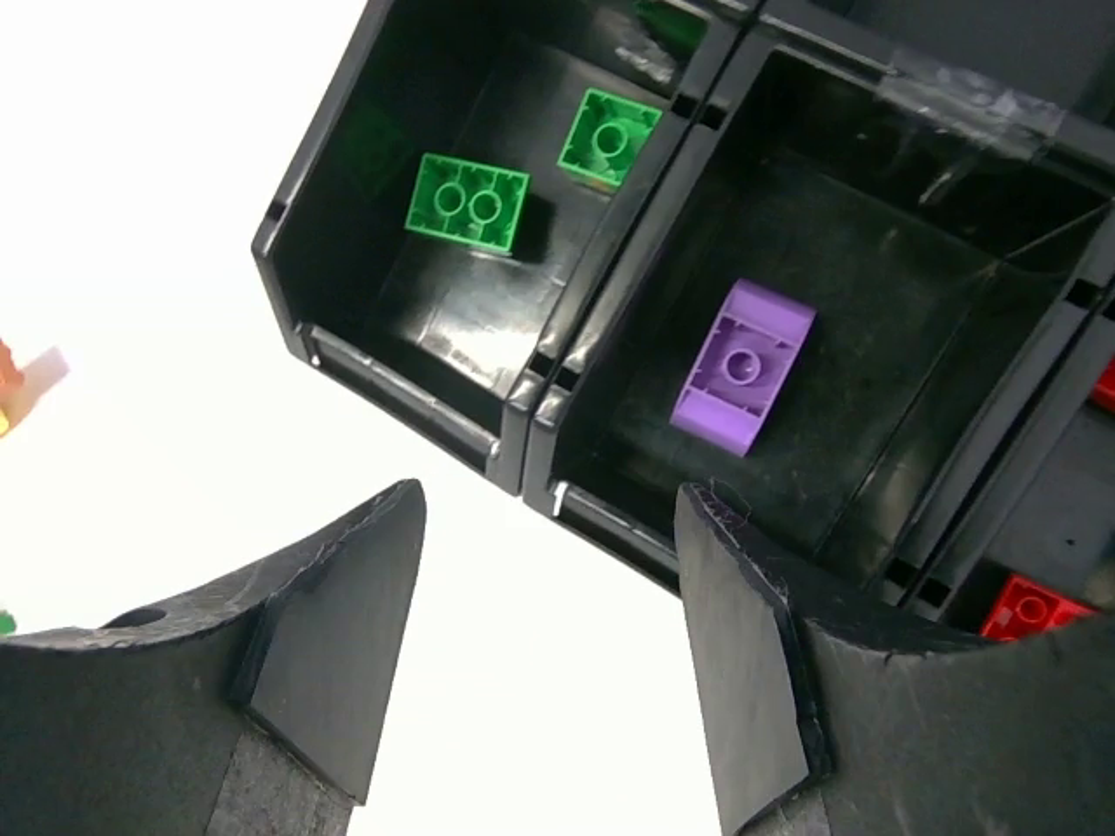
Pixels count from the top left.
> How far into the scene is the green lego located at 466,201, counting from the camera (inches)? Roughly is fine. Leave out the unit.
11
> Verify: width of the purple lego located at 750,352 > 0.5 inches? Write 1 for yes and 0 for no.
1
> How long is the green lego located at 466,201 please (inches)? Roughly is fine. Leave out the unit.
2
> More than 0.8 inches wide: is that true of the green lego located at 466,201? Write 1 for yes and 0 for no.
1
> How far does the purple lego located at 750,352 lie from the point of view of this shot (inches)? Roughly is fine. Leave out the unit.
10
